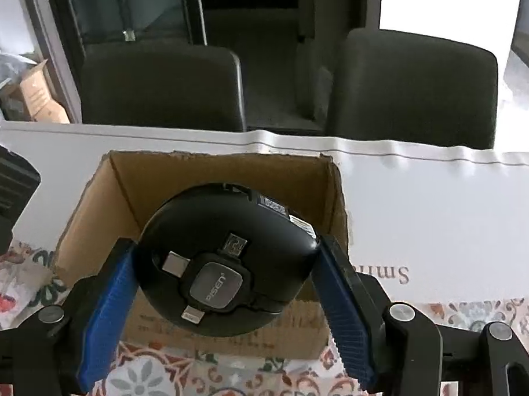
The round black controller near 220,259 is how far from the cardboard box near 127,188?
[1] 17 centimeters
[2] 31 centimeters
2
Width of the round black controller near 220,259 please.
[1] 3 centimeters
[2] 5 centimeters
2
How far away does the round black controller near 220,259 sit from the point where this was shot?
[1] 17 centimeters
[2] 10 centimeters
2
